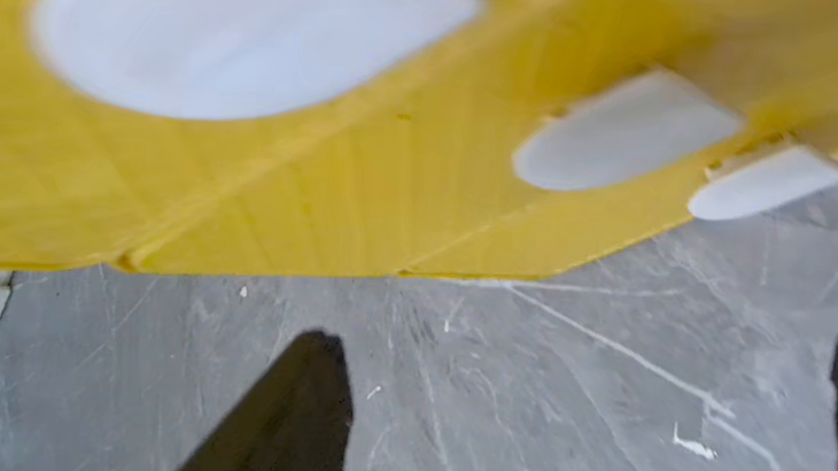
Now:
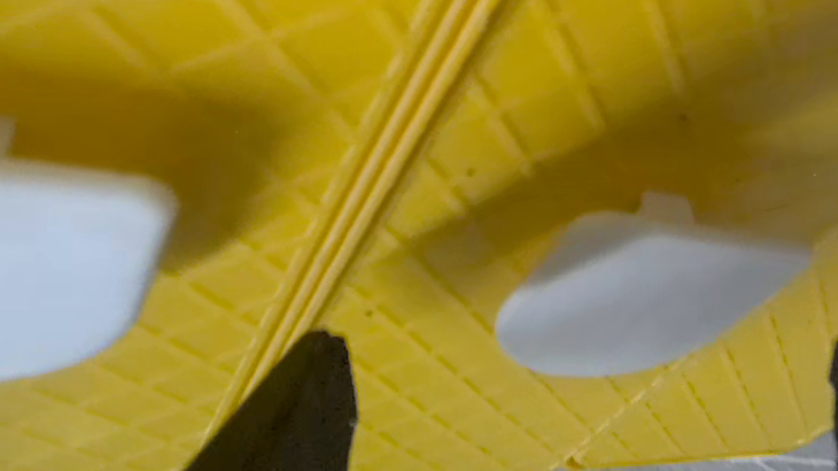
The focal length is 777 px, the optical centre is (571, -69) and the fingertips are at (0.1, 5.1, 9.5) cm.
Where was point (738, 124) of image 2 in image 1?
[721, 32]
